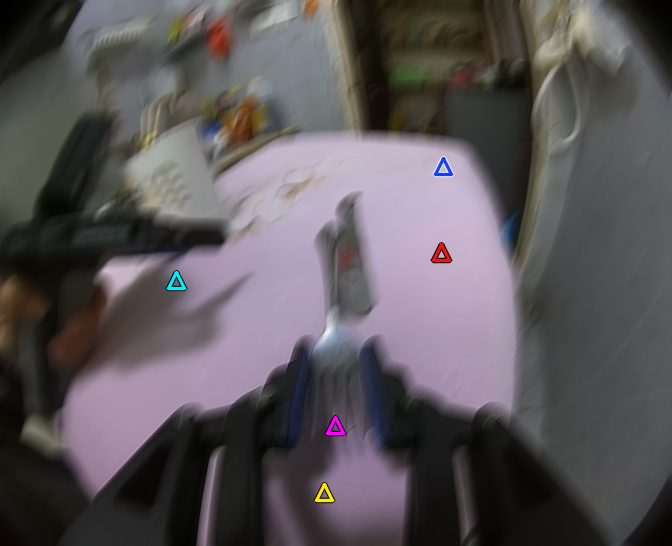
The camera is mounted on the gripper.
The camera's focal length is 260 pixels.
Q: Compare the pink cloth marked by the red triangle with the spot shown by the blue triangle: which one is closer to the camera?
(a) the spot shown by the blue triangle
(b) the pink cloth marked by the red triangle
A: b
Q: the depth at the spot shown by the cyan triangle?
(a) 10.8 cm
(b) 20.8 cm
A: b
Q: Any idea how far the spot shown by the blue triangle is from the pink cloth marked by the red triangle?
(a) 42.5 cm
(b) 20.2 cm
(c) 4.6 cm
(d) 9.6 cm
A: b
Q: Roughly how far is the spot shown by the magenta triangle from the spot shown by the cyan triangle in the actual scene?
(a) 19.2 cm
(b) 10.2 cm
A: a
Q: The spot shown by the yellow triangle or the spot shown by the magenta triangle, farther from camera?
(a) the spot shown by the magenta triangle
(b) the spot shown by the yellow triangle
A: a
